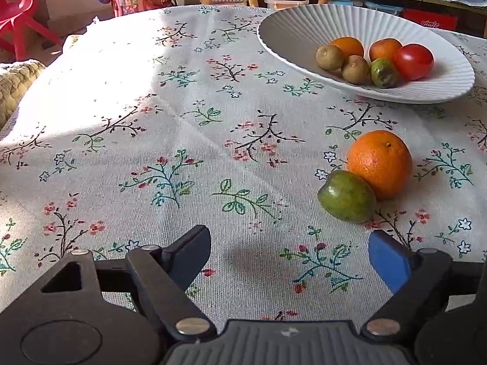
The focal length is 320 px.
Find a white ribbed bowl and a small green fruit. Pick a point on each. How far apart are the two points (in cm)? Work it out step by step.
White ribbed bowl: pixel (295, 35), depth ≈ 31.3 cm
Small green fruit: pixel (345, 195), depth ≈ 17.1 cm
Offset in the image plane ≈ 14.8 cm
Depth offset = 31.3 − 17.1 = 14.2 cm
Straight-line distance = √(offset in the image plane² + depth offset²) = √(14.8² + 14.2²) = 20.5 cm
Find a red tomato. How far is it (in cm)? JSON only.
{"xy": [413, 61], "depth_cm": 27.2}
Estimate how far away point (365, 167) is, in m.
0.186
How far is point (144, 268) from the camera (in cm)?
8.4
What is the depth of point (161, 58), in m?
0.315
